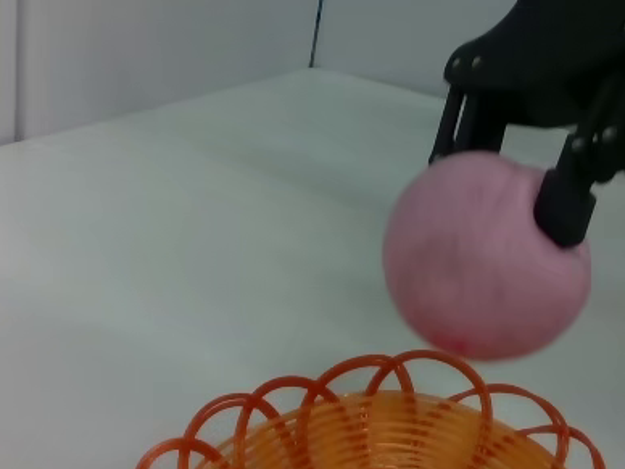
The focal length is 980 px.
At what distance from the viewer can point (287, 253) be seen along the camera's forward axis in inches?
20.89

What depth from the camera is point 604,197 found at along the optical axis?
69.4 cm

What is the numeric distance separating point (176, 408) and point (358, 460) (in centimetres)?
8.5

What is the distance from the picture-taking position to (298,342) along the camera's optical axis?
441 mm

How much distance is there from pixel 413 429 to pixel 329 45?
61.9 centimetres

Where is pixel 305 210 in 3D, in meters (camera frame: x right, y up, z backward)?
(-0.004, 0.015, -0.592)

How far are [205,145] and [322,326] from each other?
0.841 feet

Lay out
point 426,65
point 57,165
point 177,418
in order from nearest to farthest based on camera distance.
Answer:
point 177,418, point 57,165, point 426,65

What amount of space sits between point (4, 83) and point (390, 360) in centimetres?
35.4

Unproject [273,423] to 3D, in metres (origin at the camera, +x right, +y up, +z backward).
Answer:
(-0.013, -0.061, -0.315)

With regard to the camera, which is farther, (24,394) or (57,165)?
(57,165)

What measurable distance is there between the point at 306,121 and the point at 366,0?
0.172 meters

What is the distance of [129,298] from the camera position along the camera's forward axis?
1.500 ft

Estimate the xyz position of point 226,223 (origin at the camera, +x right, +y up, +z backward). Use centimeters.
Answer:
(-4.9, 0.6, -55.7)

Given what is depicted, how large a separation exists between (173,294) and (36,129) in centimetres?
22.6

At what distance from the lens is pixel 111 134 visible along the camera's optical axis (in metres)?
0.675

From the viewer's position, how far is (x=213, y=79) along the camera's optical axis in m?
0.794

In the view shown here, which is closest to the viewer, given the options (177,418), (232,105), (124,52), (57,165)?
(177,418)

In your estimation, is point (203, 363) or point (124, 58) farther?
point (124, 58)

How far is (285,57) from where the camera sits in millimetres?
877

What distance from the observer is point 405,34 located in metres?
0.878

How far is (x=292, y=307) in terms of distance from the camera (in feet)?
1.550

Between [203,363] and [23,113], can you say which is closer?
[203,363]
